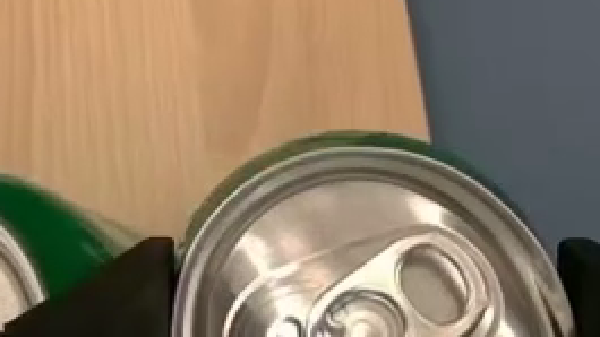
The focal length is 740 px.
Operator: Depth estimate for pixel column 363, row 268, please. [mm] No need to be exact.
Robot: 97
Operator: Compared with pixel column 306, row 100, is pixel column 256, row 234 farther from the camera? Return a boolean.
Robot: false
Operator: What's the camera depth reading for pixel column 220, row 1 in mm? No need to be exact.
Robot: 246
Operator: Find the distance between pixel column 363, row 268 and pixel column 220, row 1. [mm] No need to be exact.
Robot: 168
Operator: How far is pixel column 177, row 46 from where the picture was taken in mm? No need to be exact.
Robot: 244
